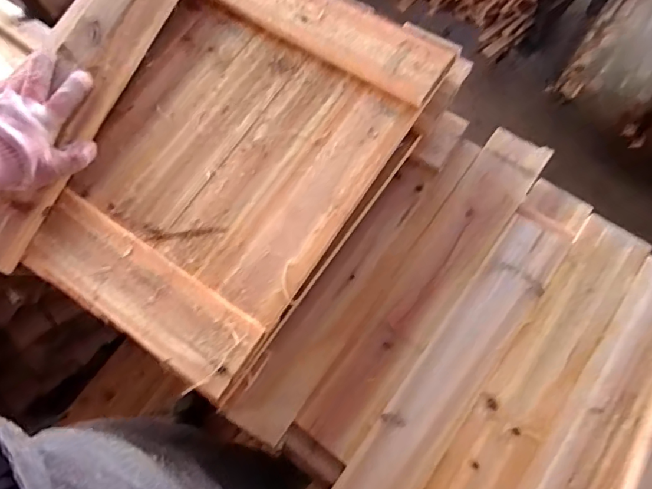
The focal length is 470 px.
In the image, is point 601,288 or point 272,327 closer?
point 272,327

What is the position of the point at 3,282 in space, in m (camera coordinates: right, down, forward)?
(-0.687, 0.081, 1.009)

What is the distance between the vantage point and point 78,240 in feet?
1.742

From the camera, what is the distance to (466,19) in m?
2.436

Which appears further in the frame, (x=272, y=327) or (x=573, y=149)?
(x=573, y=149)

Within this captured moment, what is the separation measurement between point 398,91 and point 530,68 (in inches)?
90.49

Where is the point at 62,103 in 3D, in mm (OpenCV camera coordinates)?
(-299, -160, 536)

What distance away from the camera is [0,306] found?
3.465ft

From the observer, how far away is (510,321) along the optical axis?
0.581 meters

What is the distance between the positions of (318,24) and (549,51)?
2273 millimetres

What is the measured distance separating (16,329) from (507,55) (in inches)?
99.44

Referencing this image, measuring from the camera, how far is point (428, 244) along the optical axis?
62.1cm

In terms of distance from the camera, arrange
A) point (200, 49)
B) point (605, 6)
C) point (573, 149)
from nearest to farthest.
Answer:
1. point (200, 49)
2. point (605, 6)
3. point (573, 149)

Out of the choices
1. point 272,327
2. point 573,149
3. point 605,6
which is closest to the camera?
point 272,327

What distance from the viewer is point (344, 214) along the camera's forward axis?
1.768 feet

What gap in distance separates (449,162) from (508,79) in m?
2.227

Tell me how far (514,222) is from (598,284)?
0.125 m

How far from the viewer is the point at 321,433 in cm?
55.7

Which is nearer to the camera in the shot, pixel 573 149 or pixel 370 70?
pixel 370 70

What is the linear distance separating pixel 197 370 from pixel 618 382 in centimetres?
47.6

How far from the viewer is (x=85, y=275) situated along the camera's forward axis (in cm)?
51.6

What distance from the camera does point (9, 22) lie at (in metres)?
1.140

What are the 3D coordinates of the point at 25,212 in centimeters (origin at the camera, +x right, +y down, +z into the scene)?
(-33.1, -3.5, 52.2)
